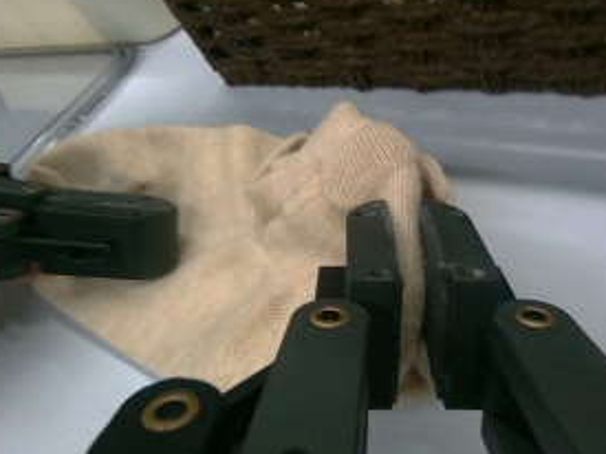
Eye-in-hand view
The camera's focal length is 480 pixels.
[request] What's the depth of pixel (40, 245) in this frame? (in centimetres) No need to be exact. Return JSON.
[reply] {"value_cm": 15}
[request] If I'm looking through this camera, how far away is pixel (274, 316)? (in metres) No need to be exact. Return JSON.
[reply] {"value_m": 0.12}
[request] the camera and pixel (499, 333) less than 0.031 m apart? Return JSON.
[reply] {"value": false}
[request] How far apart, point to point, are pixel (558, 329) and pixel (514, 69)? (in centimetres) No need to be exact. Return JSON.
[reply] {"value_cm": 11}
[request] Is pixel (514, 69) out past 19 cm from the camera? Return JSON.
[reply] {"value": false}
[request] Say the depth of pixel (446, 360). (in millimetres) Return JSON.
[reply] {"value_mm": 76}
